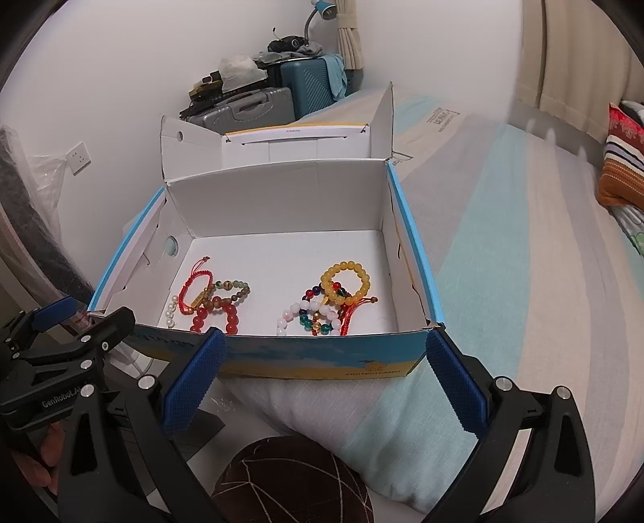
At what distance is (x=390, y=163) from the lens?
0.288m

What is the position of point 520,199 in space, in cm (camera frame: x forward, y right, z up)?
(45.1, 46.1, 15.1)

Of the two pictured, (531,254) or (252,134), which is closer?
(531,254)

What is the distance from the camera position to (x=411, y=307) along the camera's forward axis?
21.3cm

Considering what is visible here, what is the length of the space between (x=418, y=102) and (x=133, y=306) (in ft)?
4.084

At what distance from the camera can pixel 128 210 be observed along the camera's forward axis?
2.444ft

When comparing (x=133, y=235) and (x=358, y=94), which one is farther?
(x=358, y=94)

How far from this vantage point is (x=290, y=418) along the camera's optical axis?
22.7cm

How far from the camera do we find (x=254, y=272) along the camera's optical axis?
33.5 centimetres

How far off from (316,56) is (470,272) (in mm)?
1193

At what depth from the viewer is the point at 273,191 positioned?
330 millimetres

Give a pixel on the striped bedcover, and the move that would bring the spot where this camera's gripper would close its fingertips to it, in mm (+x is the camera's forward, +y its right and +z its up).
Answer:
[503, 249], offset (209, 289, 58)

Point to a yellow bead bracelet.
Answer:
(346,283)

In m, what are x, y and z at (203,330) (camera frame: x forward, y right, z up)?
(0.278, -0.159, -0.087)

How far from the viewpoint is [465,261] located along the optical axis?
326 mm

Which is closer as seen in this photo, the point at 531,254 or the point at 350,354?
the point at 350,354

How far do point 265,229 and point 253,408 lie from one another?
263 mm

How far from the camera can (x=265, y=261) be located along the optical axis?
348mm

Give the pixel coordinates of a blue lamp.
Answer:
(324, 11)

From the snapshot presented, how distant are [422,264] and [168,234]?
1.161 ft
